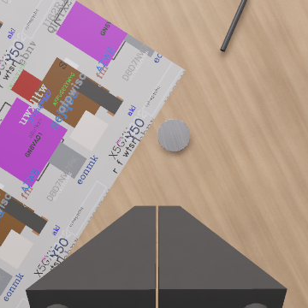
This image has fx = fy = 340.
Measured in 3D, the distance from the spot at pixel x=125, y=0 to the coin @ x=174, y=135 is 8 cm.
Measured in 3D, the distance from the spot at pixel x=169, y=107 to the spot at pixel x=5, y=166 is 11 cm.
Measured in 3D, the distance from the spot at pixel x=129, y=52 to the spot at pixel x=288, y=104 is 10 cm.
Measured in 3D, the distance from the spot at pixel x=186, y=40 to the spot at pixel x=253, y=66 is 4 cm.
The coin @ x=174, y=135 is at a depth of 20 cm.
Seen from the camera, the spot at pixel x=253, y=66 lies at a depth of 19 cm.
